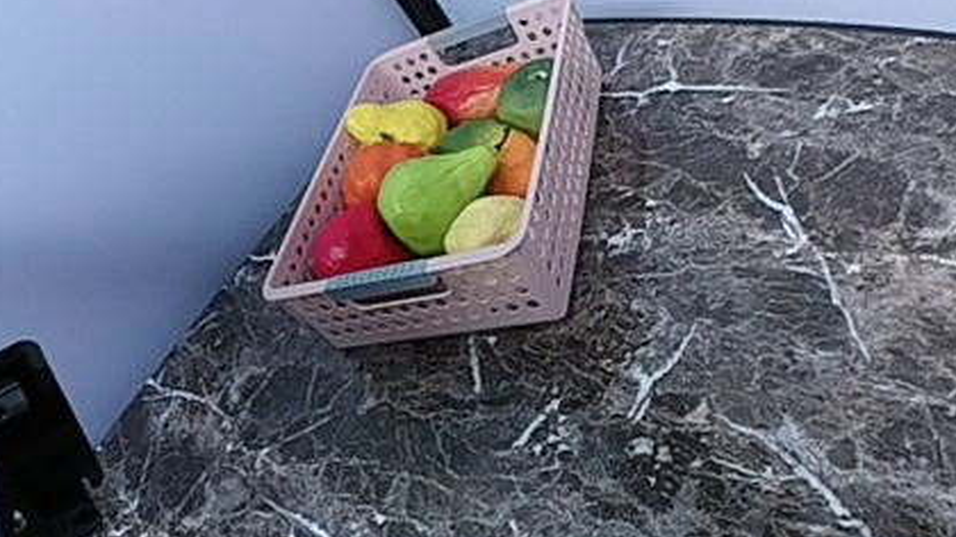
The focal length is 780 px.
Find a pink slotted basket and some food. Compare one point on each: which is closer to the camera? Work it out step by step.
Pink slotted basket: at (513, 283), depth ~ 46.7 cm
Food: at (426, 192), depth ~ 51.6 cm
Depths: 46.7 < 51.6
Answer: pink slotted basket
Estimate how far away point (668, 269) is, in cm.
46.1
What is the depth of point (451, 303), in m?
0.502
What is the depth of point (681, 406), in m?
0.401
